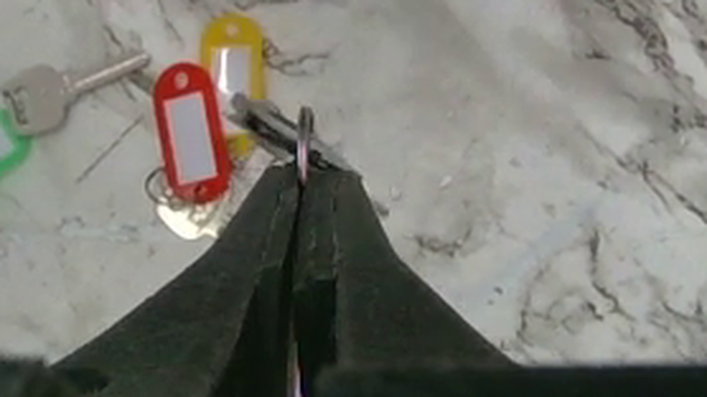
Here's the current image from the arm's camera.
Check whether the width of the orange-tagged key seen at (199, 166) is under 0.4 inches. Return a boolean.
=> False
